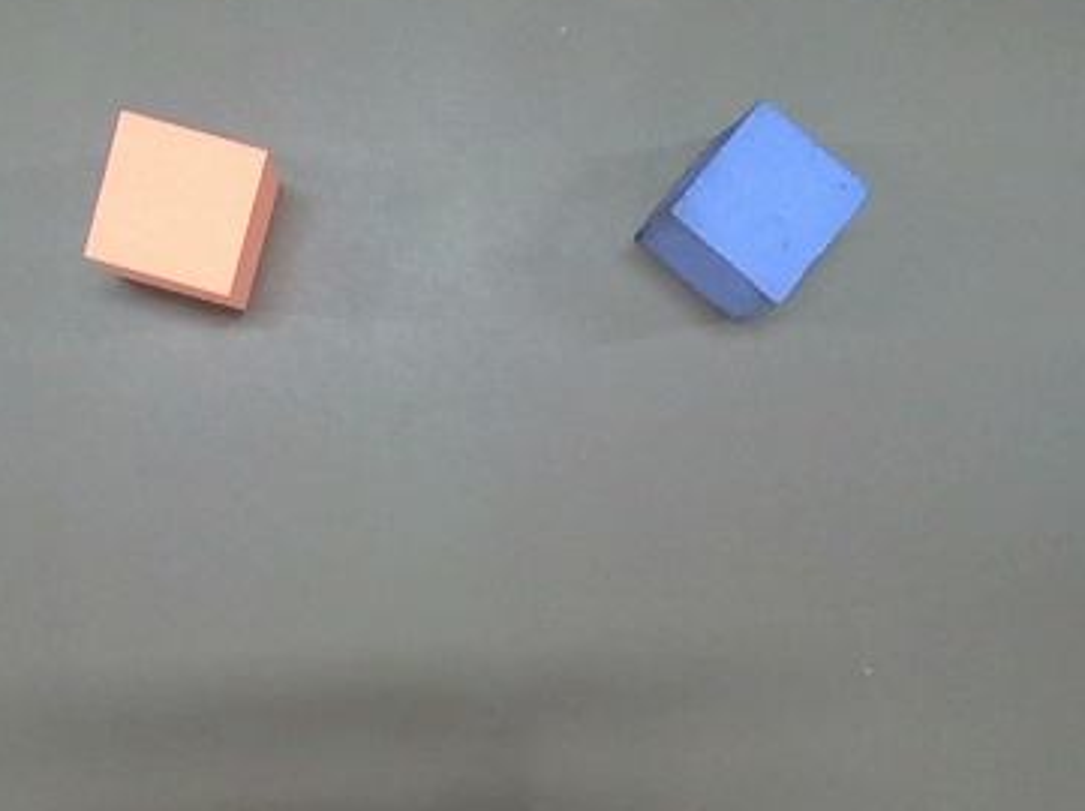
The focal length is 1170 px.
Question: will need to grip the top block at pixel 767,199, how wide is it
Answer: 7.3 centimetres

